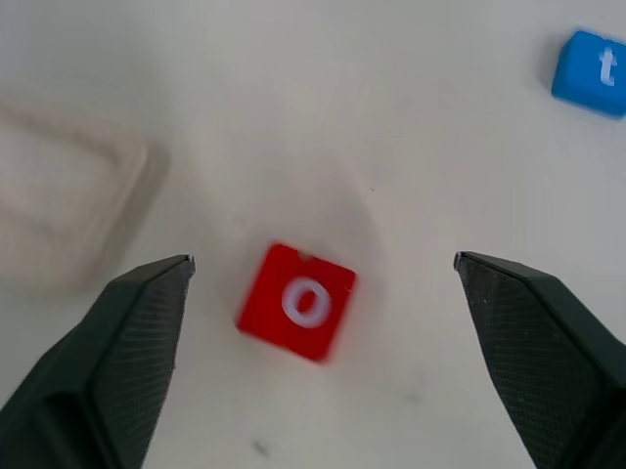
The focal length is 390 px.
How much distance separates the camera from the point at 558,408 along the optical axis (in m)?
0.064

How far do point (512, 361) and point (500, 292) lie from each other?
0.046ft

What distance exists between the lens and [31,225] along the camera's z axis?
153 millimetres

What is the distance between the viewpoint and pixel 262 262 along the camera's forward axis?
0.143 meters

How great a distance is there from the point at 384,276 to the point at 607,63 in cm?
14.0

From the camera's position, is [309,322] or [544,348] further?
[309,322]

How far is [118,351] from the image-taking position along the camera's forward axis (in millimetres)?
62

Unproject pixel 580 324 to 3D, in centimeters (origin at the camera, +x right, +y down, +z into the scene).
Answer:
(4.6, 1.5, 6.4)

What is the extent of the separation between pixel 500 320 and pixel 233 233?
105mm

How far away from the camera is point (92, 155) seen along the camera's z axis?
16.2cm

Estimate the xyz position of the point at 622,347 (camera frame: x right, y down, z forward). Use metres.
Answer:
(0.050, 0.018, 0.060)

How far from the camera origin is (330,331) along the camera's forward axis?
0.134 meters

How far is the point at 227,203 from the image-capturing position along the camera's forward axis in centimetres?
16.1

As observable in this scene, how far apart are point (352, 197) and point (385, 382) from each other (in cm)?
7.4

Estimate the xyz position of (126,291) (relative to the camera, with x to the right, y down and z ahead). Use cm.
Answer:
(-3.4, 1.1, 7.3)

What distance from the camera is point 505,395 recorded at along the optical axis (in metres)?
0.080

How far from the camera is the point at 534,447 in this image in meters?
0.070

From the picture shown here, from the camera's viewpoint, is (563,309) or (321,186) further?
(321,186)

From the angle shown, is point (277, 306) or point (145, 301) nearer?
point (145, 301)

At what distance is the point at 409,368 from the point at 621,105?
0.489 feet
